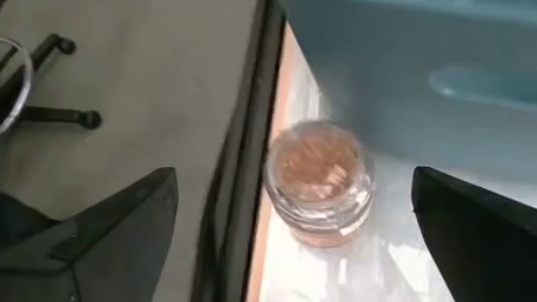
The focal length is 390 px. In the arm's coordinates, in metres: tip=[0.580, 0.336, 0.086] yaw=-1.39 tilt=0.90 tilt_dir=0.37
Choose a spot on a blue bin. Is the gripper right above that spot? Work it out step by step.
Blue bin: pixel (491, 11)
Spot straight below the gripper: (310, 213)
Offset right in the image ≈ 0.046 m
Offset up in the image ≈ 0.018 m
Image right, in the arm's axes = (cos(yaw), sin(yaw)) = (cos(-1.39), sin(-1.39)) = (0.180, -0.984)
Image up, in the arm's axes = (-sin(yaw), cos(yaw)) = (0.984, 0.180)
Move = offset right * image right + offset up * image up = 0.046 * (0.180, -0.984) + 0.018 * (0.984, 0.180) = (0.026, -0.042) m
Target = tip + move = (0.580, 0.336) + (0.026, -0.042) = (0.606, 0.294) m
Length of the move = sqrt(0.026^2 + (-0.042)^2) = 0.049 m
Lined up (within 0.02 m)? 0.049 >= 0.02, so no
